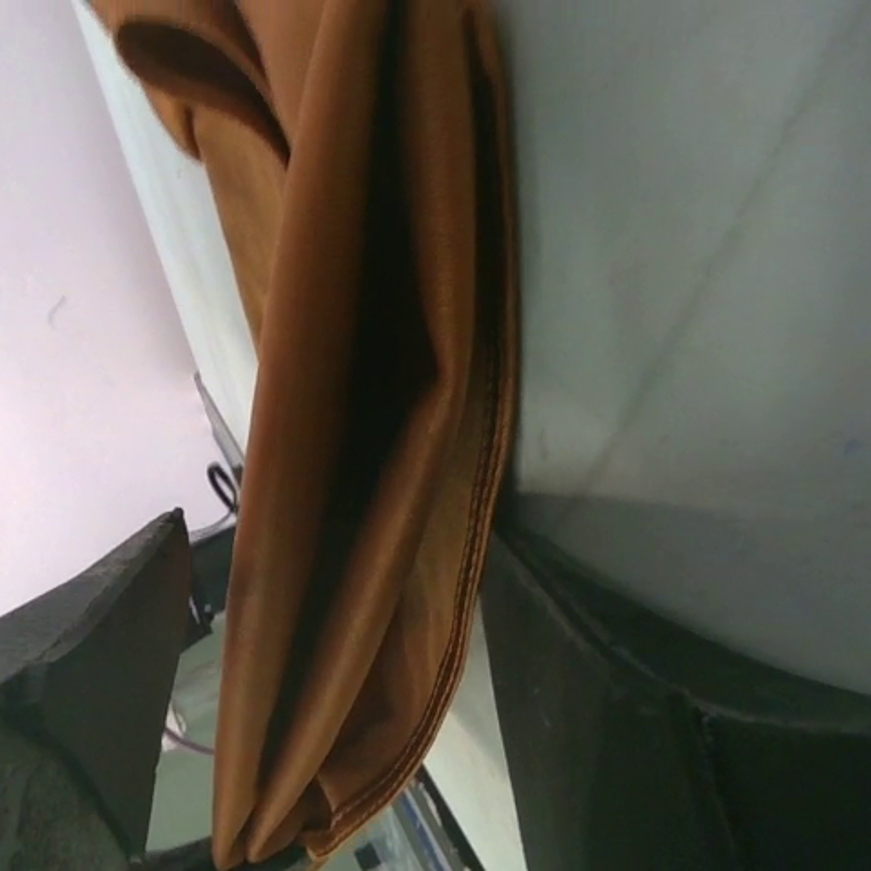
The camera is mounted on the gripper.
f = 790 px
**How far forward of the tool tip is the cloth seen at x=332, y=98, along the tool axis?**
1.8 centimeters

